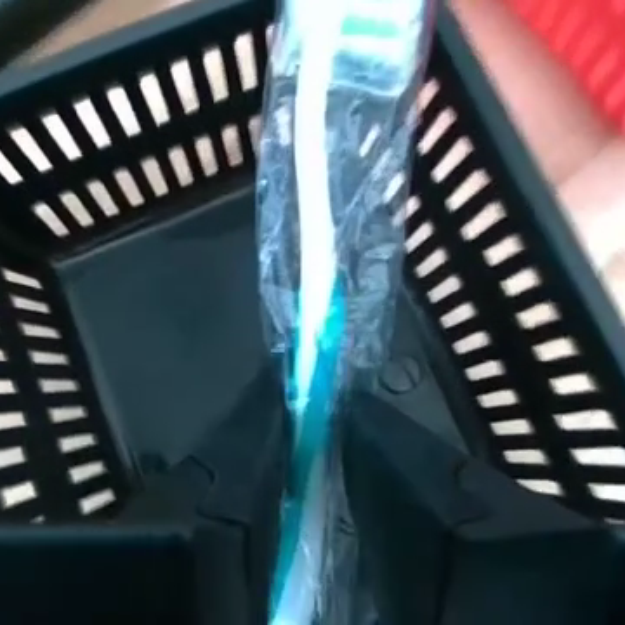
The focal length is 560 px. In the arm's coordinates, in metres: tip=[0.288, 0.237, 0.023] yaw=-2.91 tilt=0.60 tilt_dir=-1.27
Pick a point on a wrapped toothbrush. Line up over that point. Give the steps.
Wrapped toothbrush: pixel (322, 226)
Spot straight below the gripper: (313, 415)
Gap right in the picture ≈ 0.001 m
Gap up in the picture ≈ 0.026 m
Picture right, in the arm's axes = (cos(yaw), sin(yaw)) = (cos(-2.91), sin(-2.91)) = (-0.973, -0.230)
Picture up, in the arm's axes = (-sin(yaw), cos(yaw)) = (0.230, -0.973)
Move = gap right × picture right + gap up × picture up = 0.001 × (-0.973, -0.230) + 0.026 × (0.230, -0.973) = (0.005, -0.026) m
Target = tip + move = (0.288, 0.237) + (0.005, -0.026) = (0.293, 0.211) m
Length of the move = √(0.005² + (-0.026)²) = 0.026 m
Lined up before the move (within 0.02 m)? 0.026 ≥ 0.02, so no
